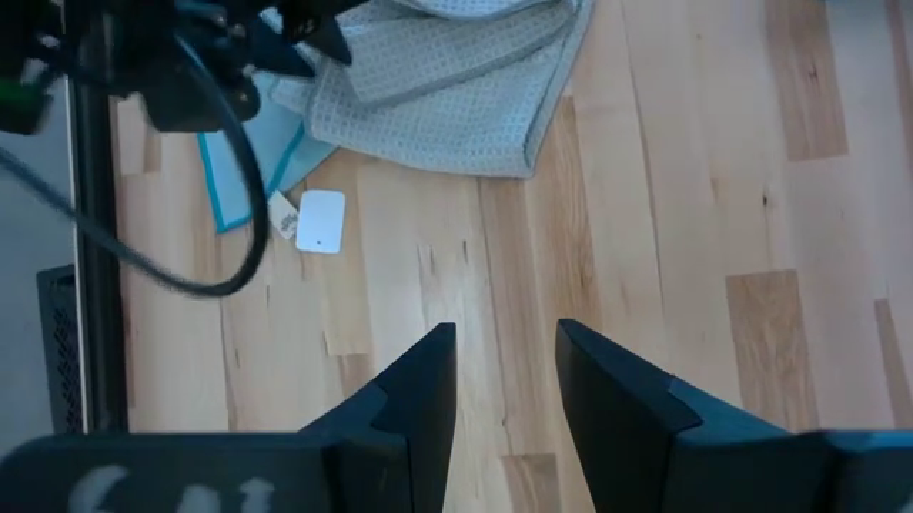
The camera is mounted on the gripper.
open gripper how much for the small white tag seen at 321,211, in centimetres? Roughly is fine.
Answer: 4 centimetres
